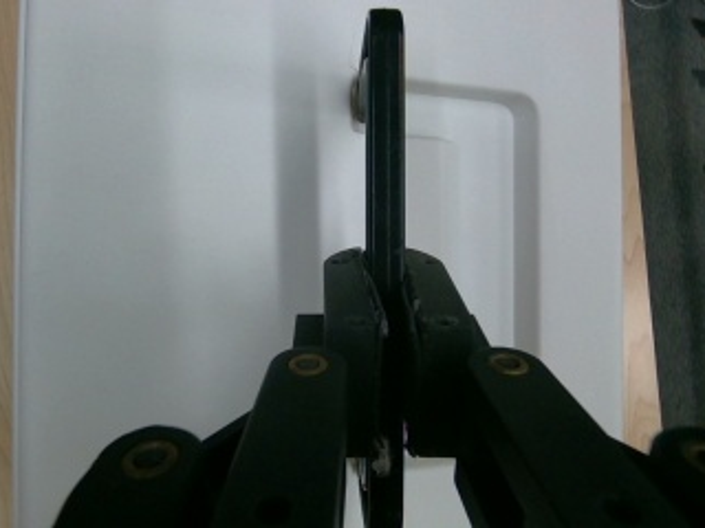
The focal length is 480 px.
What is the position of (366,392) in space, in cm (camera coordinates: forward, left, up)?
(7.8, -0.2, -2.1)

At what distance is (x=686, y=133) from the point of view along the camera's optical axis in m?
1.259

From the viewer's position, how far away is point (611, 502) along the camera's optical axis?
4.9 centimetres

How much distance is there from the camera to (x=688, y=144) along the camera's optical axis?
1.259 m

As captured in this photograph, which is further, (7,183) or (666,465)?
(7,183)

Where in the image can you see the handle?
(382, 133)

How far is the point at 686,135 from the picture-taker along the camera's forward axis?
125.8 cm

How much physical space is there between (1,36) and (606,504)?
0.348 metres

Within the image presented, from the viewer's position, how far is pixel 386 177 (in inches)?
3.64

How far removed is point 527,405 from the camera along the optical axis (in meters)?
0.063

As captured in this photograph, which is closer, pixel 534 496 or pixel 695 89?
pixel 534 496

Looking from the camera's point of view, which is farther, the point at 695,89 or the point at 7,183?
the point at 695,89

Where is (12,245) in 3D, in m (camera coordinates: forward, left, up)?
(0.263, 0.191, 0.011)

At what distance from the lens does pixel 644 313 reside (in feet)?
1.290

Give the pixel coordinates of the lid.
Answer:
(183, 221)

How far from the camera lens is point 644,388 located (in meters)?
0.391

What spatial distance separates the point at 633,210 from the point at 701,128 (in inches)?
45.88
